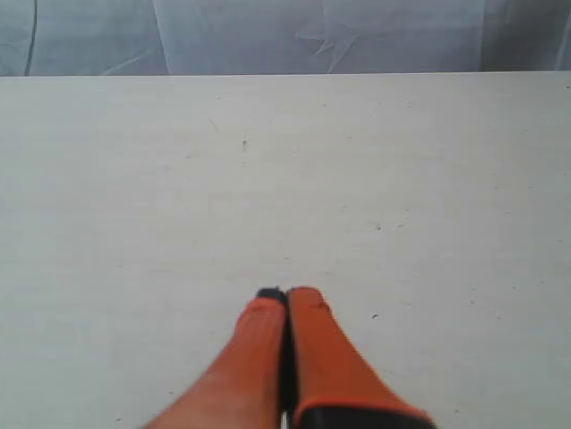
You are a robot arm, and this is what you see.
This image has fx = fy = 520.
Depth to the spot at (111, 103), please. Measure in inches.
24.2
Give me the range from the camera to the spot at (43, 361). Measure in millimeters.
324
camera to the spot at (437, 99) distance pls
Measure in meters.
0.588
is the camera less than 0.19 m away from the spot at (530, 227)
no
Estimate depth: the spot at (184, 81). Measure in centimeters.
65.7
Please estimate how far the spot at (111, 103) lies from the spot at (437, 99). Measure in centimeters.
38.1
